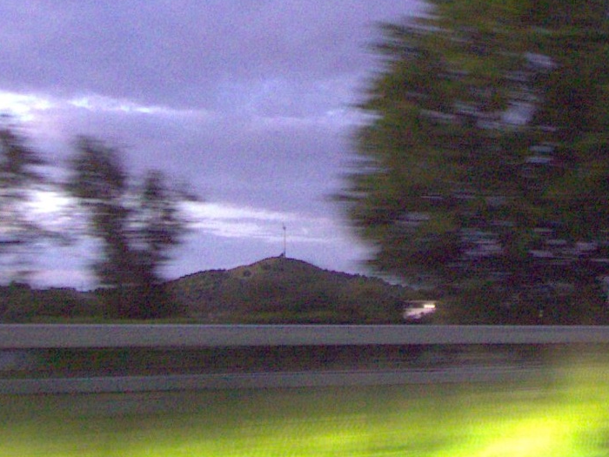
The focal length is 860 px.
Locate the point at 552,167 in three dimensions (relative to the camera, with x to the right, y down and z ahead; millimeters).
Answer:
(6769, -1625, 22884)

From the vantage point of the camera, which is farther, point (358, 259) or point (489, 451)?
point (358, 259)

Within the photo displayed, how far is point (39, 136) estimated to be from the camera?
33.4 meters

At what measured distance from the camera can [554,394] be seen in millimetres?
7494

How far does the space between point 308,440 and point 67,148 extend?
108 feet

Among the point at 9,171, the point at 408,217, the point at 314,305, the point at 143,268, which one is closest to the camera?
the point at 408,217

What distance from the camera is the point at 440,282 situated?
77.5ft

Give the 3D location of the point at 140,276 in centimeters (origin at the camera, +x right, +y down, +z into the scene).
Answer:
(-641, 189, 3546)

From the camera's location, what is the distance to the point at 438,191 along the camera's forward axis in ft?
84.5

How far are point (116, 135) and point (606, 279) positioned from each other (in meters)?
21.3

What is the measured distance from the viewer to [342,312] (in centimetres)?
3414

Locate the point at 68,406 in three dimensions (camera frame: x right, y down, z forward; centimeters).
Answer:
(-178, 132, 677)

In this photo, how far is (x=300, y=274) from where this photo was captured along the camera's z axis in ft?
115

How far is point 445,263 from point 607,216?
15.5 ft

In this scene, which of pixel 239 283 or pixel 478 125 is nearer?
pixel 478 125

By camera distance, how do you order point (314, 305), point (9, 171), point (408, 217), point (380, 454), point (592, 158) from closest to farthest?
1. point (380, 454)
2. point (592, 158)
3. point (408, 217)
4. point (9, 171)
5. point (314, 305)

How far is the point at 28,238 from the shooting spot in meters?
31.7

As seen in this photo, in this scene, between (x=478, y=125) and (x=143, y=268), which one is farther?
(x=143, y=268)

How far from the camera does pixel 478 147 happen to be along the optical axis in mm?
24825

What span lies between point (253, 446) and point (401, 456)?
1.14m

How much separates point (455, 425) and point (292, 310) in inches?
1049

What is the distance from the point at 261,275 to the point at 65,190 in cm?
938

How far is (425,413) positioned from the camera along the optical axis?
25.3 feet
